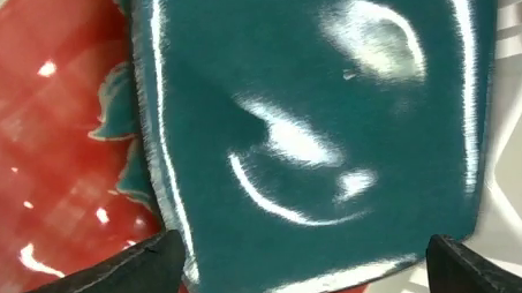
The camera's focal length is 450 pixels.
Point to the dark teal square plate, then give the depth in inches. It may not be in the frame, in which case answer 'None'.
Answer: (317, 97), 8.5 in
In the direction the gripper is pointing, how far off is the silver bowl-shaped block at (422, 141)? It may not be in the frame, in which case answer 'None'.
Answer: None
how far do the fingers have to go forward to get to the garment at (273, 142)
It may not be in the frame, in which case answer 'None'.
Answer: None
